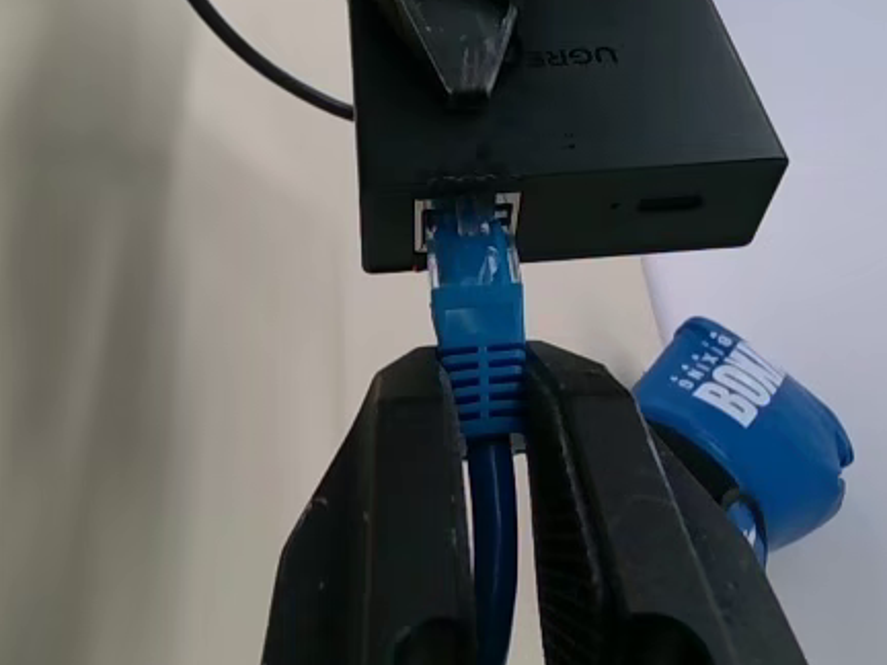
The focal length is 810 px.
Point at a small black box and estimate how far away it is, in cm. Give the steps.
Pixel: (627, 128)
Endpoints: (358, 129), (759, 98)
Apparent size = sqrt((759 - 358)**2 + (129 - 98)**2) = 402 px
Actual size ~ 5.7 cm
Depth = focal length * actual size / apparent size = 810 * 5.7 / 402 = 11.5 cm
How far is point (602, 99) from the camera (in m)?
0.112
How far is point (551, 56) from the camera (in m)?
0.116
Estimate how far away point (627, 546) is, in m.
0.063
